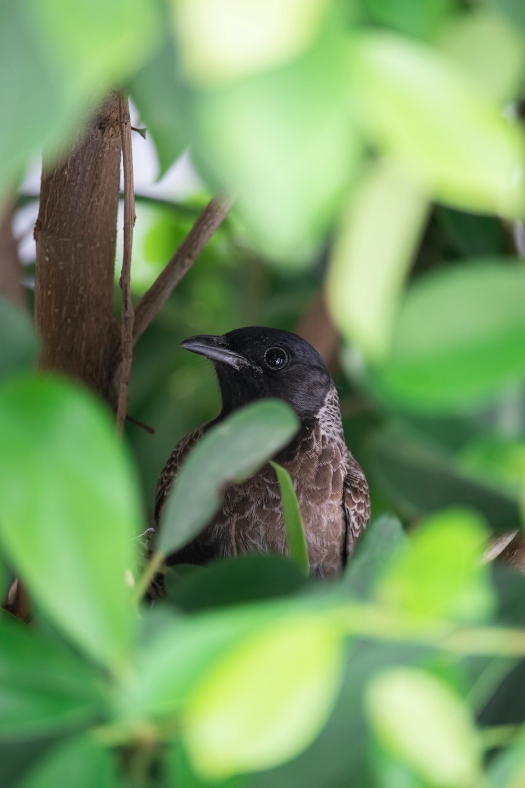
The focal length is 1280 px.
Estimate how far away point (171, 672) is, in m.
0.31
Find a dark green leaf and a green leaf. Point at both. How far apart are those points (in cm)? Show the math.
Dark green leaf: pixel (223, 466), depth ~ 37.4 cm
Green leaf: pixel (282, 148), depth ~ 29.6 cm
Offset across the image ~ 7.9 cm
Depth offset = 37.4 - 29.6 = 7.8 cm
Distance = sqrt(offset across the image**2 + depth offset**2) = sqrt(7.9**2 + 7.8**2) = 11.1 cm
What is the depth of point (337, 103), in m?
0.30
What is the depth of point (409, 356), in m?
0.31
